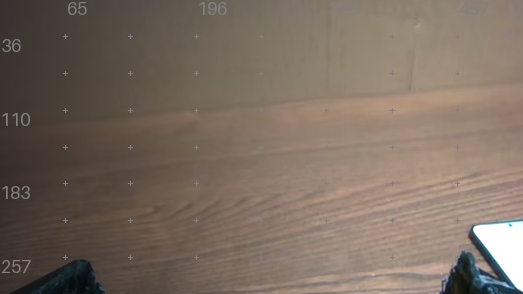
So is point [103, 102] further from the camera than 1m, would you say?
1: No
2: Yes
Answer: 1
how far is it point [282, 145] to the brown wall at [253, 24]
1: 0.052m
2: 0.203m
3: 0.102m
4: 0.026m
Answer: 2
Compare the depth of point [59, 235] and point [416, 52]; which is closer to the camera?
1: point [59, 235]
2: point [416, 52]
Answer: 1
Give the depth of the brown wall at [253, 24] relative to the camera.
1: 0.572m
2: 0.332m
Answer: 1
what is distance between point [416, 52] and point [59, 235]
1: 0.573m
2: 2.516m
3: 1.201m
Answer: 1
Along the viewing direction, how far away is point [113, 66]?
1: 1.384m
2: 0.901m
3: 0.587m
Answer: 3
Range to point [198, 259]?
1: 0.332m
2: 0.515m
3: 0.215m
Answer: 1
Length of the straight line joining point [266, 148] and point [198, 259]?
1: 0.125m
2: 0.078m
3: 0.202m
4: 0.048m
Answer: 3
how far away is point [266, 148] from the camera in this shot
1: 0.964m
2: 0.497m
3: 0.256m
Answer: 2
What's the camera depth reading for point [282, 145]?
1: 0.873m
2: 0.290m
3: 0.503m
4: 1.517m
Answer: 3
